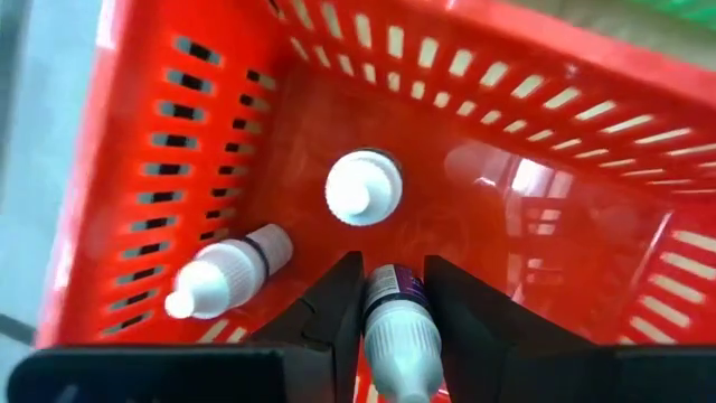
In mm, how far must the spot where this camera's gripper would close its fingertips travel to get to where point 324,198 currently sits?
32

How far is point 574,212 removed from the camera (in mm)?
111

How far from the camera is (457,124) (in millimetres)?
111

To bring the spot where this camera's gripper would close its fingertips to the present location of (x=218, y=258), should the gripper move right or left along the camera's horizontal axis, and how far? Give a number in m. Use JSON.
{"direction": "left", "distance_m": 0.046}

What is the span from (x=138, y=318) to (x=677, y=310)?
14.5 centimetres

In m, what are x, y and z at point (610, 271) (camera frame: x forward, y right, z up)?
(0.112, 0.078, -0.021)

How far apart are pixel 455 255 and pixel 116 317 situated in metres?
0.097

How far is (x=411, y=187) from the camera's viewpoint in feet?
0.382

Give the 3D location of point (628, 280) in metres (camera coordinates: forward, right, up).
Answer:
(0.111, 0.083, -0.023)

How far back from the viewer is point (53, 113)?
0.426ft

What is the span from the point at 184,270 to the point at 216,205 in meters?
0.029

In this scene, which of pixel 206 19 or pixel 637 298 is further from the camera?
pixel 637 298

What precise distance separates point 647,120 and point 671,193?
0.049 meters

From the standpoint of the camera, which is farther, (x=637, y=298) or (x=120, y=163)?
(x=637, y=298)

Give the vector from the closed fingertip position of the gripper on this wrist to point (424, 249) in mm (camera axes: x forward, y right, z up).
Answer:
(10, 11, 5)

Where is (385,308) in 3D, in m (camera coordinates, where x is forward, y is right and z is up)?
(0.083, 0.006, -0.024)

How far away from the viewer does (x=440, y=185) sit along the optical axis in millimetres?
115

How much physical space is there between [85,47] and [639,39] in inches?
7.00

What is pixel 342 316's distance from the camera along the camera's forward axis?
0.069 m

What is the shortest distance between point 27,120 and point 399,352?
15.5 cm

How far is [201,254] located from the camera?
0.091 metres

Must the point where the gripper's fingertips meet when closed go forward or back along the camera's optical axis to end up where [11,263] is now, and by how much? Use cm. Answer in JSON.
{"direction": "forward", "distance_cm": 3.2}

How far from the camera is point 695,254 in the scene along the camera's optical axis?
97 mm

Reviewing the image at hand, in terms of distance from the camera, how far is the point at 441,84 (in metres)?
0.088

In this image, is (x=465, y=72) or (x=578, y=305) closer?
(x=465, y=72)
